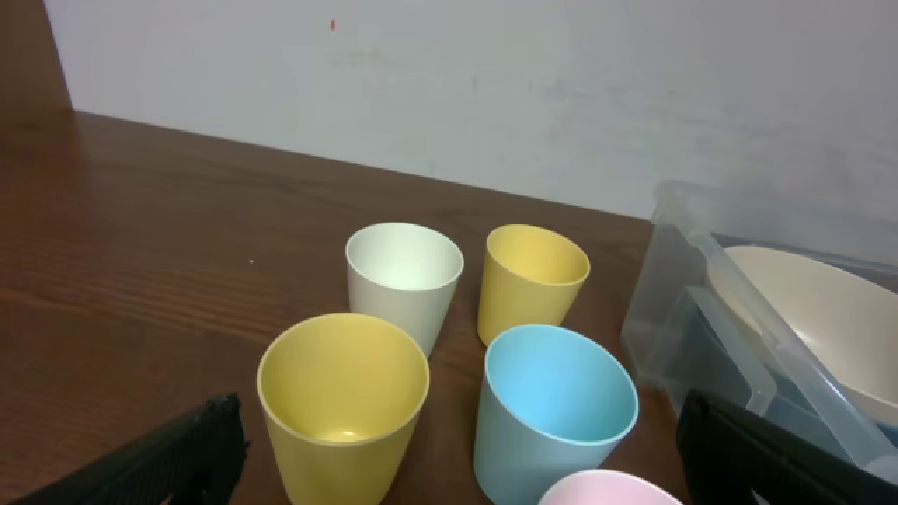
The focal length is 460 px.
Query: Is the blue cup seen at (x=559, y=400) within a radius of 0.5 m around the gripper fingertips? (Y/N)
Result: Y
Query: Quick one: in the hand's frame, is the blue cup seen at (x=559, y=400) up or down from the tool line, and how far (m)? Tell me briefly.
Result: Go 0.125 m down.
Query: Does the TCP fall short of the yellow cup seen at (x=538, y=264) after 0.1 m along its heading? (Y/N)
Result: Y
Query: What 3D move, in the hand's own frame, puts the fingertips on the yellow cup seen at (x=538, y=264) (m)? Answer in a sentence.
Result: Go 0.069 m to the right, 0.096 m down and 0.253 m forward.
